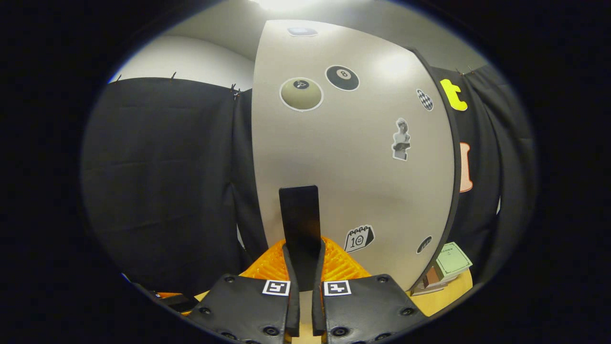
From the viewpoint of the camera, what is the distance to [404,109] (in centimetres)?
16.4

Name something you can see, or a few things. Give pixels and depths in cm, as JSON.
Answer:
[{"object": "stickered door", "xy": [353, 162], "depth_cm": 15.7}, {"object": "handle", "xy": [300, 224], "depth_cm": 11.7}]

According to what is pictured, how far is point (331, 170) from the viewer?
0.496ft

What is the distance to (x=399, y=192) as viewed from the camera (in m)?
0.168

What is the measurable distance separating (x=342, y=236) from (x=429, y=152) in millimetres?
190

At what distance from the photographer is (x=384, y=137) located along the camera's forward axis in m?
0.162

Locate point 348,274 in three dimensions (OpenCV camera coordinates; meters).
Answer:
(0.028, 0.075, 0.079)

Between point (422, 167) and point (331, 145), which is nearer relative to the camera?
point (331, 145)

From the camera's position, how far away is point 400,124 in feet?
0.537

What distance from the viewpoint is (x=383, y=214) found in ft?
0.546

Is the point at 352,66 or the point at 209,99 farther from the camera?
the point at 209,99

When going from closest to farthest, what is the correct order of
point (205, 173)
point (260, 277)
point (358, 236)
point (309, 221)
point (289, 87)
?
point (260, 277) → point (309, 221) → point (289, 87) → point (358, 236) → point (205, 173)

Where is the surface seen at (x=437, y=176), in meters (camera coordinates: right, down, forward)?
(0.209, 0.001, 0.178)

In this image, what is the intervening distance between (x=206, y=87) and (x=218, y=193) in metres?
0.545

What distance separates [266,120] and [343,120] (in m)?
0.082

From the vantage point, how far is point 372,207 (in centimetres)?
16.4

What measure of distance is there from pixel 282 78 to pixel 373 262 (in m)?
0.291

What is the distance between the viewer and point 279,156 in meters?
0.142
